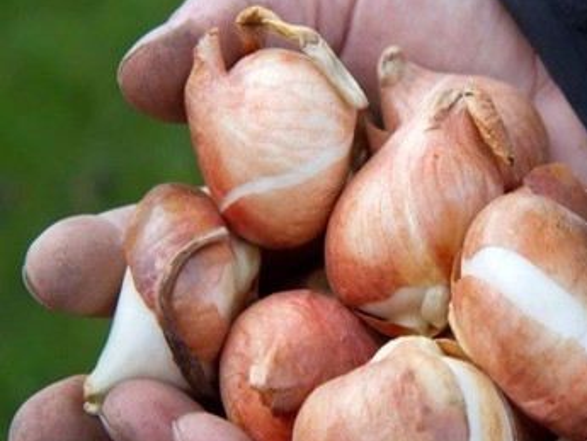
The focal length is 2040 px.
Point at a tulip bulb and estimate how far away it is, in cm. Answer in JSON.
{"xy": [416, 211], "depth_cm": 45.5}
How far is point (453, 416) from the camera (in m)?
0.424
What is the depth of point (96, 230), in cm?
50.4
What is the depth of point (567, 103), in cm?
55.0
